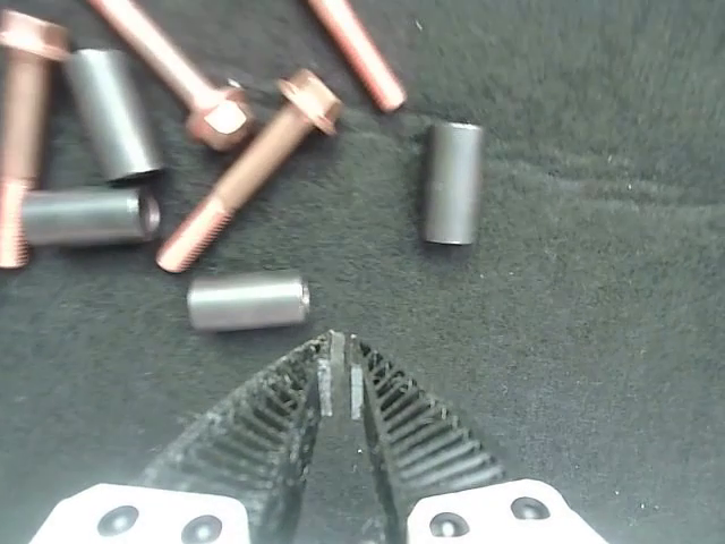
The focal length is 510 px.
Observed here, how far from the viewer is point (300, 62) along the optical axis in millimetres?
163

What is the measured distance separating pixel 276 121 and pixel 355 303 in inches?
2.53

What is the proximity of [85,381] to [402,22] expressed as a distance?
16.0cm

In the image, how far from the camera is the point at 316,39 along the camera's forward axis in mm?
162

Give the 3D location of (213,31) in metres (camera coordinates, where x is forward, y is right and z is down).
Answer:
(0.161, -0.045, -0.073)

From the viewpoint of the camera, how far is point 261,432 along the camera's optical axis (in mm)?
98

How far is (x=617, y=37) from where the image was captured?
0.532 feet

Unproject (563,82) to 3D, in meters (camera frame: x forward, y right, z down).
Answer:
(0.164, 0.065, -0.058)

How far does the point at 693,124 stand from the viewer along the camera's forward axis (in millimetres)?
166

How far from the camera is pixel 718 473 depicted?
18.7 centimetres

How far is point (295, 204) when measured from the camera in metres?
0.170

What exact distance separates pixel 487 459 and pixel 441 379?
0.091 metres

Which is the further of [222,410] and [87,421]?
[87,421]

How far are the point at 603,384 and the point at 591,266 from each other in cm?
4.3

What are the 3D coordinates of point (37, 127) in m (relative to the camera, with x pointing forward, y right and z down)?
(0.156, -0.097, -0.042)

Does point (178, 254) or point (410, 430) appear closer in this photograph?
point (410, 430)

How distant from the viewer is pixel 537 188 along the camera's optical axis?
0.556ft

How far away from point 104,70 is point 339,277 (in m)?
0.092

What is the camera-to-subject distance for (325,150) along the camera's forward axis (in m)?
0.167

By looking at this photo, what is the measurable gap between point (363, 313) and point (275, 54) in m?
0.088
